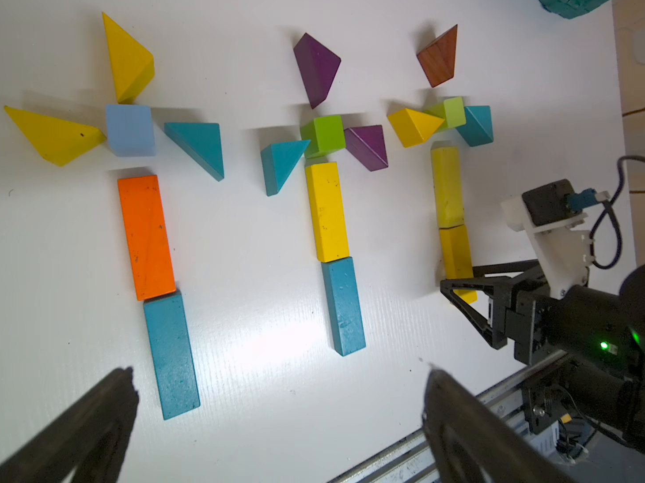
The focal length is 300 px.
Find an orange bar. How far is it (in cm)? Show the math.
Pixel: (137, 189)
Edge pixels: (136, 178), (156, 296)
Size in pixels = sqrt((156 - 136)^2 + (296 - 178)^2) = 120 px
Physical size ≈ 8.8 cm
Depth = focal length * physical size / size in pixels = 300 * 8.8 / 120 = 22.0 cm
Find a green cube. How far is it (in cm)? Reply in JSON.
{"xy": [323, 131], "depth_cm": 27.0}
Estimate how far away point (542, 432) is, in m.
0.423
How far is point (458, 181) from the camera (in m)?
0.355
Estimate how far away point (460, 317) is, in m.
0.371
